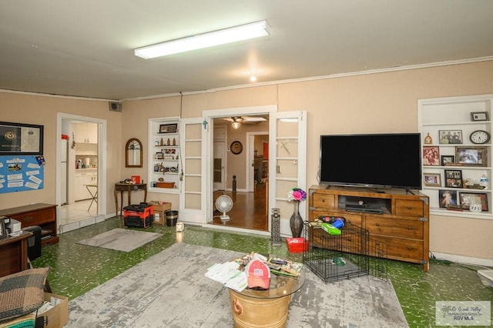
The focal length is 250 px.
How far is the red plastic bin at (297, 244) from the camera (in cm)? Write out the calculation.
Edges: (286, 245), (308, 245)
True span: about 31.5 cm
Span in the image = 308 - 286 = 22 px
Distance = focal length * true span / span in the image = 250 * 31.5 / 22 = 358.0 cm
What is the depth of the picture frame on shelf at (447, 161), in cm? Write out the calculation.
Edges: (440, 160), (454, 160)
True span: about 19.0 cm
Span in the image = 454 - 440 = 14 px
Distance = focal length * true span / span in the image = 250 * 19.0 / 14 = 339.3 cm
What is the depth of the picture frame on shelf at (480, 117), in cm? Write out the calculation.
Edges: (470, 116), (488, 116)
True span: about 23.4 cm
Span in the image = 488 - 470 = 18 px
Distance = focal length * true span / span in the image = 250 * 23.4 / 18 = 325.0 cm
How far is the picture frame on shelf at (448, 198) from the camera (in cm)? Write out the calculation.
Edges: (438, 198), (457, 198)
True span: about 25.4 cm
Span in the image = 457 - 438 = 19 px
Distance = focal length * true span / span in the image = 250 * 25.4 / 19 = 334.2 cm
